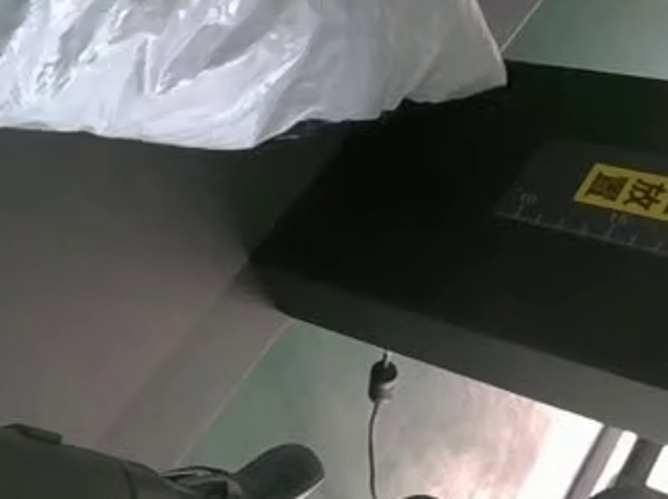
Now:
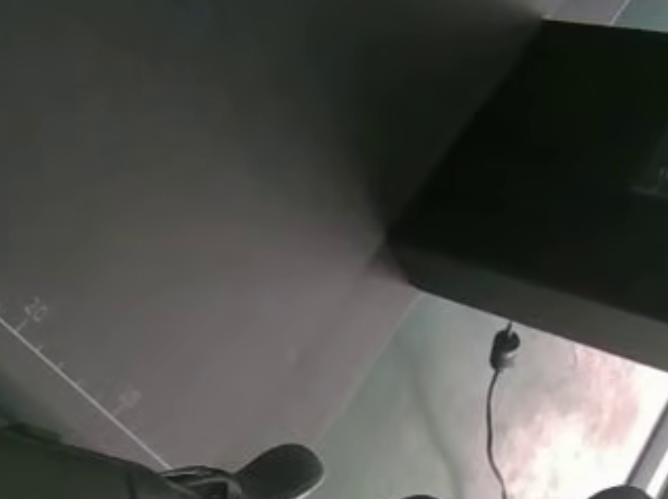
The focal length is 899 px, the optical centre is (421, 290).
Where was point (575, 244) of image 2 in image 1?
[436, 267]
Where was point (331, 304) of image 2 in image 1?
[189, 326]
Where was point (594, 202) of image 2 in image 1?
[457, 226]
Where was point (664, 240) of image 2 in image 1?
[523, 263]
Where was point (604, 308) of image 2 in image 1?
[461, 331]
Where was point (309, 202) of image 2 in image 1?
[162, 219]
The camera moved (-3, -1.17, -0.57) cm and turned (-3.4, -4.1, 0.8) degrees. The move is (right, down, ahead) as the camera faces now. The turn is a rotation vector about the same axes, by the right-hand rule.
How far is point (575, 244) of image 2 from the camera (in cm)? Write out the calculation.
Same point in image 1: (436, 267)
Lens distortion: small
Corrected for the turn = (436, 267) rotated by (3.4, 4.1, -0.8) degrees = (500, 213)
Parallax in x = 500 - 575 = -75 px
Pixels from centre = 500 - 421 = 79 px
Depth = (focal length * move right - pixels from centre * move ahead) / parallax = (899 * (-3) - 79 * (-0.57)) / (-75) = (-2697 - (-45.03)) / (-75) = -2651.97 / (-75) = 35.4 cm
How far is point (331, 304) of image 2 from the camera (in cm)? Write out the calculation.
Same point in image 1: (189, 326)
Lens distortion: small
Corrected for the turn = (189, 326) rotated by (3.4, 4.1, -0.8) degrees = (257, 275)
Parallax in x = 257 - 331 = -74 px
Pixels from centre = 257 - 421 = -164 px
Depth = (focal length * move right - pixels from centre * move ahead) / parallax = (899 * (-3) - (-164) * (-0.57)) / (-74) = (-2697 - 93.48) / (-74) = -2790.48 / (-74) = 37.7 cm
